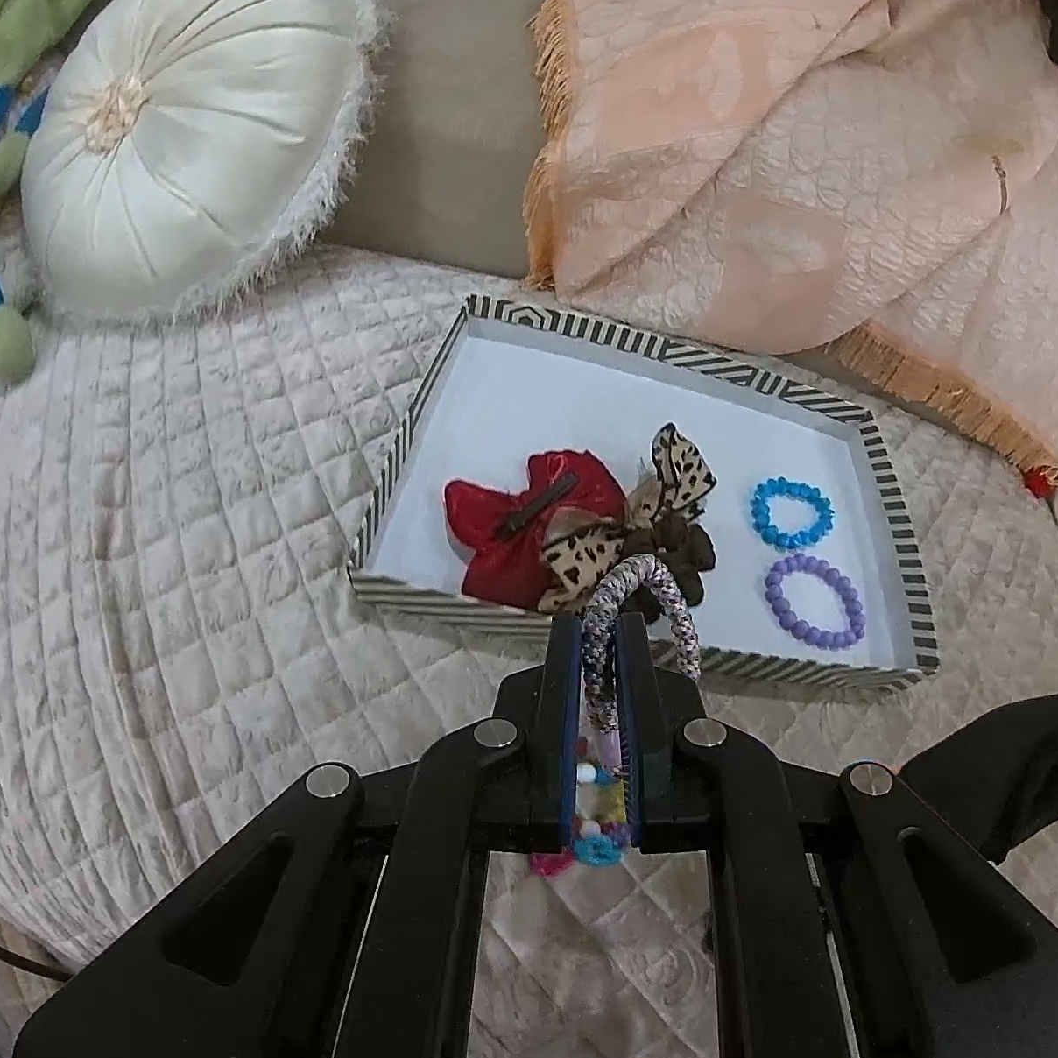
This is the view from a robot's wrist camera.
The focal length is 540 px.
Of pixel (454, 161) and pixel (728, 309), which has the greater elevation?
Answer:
Pixel (454, 161) is higher.
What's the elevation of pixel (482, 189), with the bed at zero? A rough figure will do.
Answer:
It's 0.07 meters up.
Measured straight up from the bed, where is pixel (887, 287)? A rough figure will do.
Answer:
Its height is 0.12 meters.
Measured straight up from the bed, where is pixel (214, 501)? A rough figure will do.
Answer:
Its height is 0.00 meters.
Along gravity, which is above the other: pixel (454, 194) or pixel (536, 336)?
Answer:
It's pixel (454, 194).
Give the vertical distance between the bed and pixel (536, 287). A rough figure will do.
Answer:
Its height is 0.00 meters.
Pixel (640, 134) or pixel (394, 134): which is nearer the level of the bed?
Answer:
It's pixel (394, 134).
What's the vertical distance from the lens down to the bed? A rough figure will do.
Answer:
It's 0.25 meters up.
